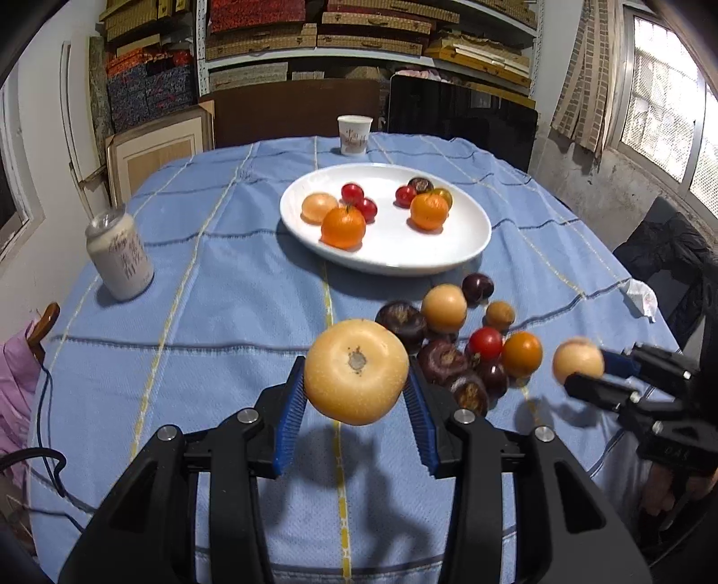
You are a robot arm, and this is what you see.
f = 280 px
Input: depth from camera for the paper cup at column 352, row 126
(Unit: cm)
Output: 48.3 cm.
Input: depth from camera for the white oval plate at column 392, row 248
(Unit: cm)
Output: 29.8 cm.
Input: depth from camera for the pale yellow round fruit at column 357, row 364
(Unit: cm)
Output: 10.0 cm.
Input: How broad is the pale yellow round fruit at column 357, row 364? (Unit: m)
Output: 0.039 m.
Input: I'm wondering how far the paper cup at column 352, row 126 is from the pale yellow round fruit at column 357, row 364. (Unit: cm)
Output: 53.0 cm.
